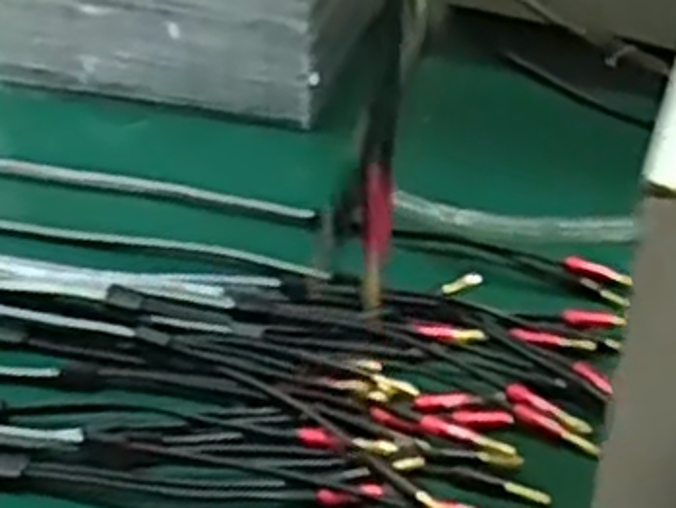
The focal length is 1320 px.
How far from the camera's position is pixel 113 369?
2.113ft

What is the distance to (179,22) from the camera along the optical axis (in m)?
0.866

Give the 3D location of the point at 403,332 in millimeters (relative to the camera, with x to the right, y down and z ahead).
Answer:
(34, 40, 671)

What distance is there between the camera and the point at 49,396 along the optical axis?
62.5cm

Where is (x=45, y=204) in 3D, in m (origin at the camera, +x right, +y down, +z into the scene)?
(-0.173, -0.029, 0.809)

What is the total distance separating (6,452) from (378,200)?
0.911ft

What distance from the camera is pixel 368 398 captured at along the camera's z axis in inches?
24.52

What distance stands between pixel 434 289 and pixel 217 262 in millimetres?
128

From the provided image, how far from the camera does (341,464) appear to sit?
1.936 feet

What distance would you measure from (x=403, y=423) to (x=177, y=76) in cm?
36.1

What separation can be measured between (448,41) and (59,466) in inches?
20.49

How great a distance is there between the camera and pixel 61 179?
0.823 m

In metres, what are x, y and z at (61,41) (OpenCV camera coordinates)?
(-0.180, -0.139, 0.892)

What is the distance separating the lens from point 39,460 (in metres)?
0.589

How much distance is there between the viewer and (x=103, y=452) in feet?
1.933

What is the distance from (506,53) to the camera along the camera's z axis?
0.983 metres
